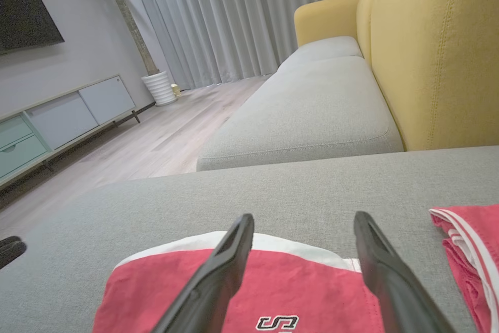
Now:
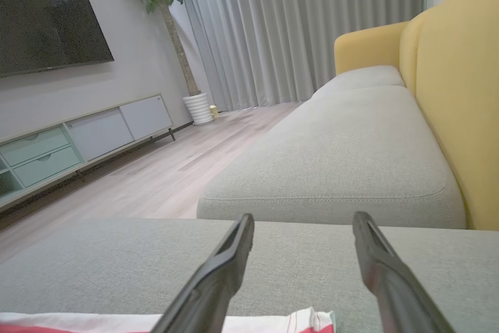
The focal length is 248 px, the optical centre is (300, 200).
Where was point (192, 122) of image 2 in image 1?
[154, 103]
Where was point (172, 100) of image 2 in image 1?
[131, 81]
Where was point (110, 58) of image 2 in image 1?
[60, 39]
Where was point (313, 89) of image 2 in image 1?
[276, 62]
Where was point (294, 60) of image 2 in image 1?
[254, 32]
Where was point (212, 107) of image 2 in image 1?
[173, 85]
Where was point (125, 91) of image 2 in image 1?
[80, 73]
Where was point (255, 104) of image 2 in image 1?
[218, 80]
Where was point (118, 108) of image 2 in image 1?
[78, 92]
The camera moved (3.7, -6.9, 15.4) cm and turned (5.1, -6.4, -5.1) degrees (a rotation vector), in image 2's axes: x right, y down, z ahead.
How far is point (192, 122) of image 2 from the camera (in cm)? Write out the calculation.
Match in image 1: (154, 103)
Lens distortion: small
With the camera's turn undone = (154, 103) rotated by (-5.1, 6.4, 5.1) degrees = (200, 122)
Parallax in x = 200 - 192 = 8 px, too small to triangulate
Depth by eye ~ 345.2 cm
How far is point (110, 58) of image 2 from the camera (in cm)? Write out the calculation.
Match in image 1: (60, 39)
Lens distortion: too large to triangulate
Depth by eye ~ 234.3 cm
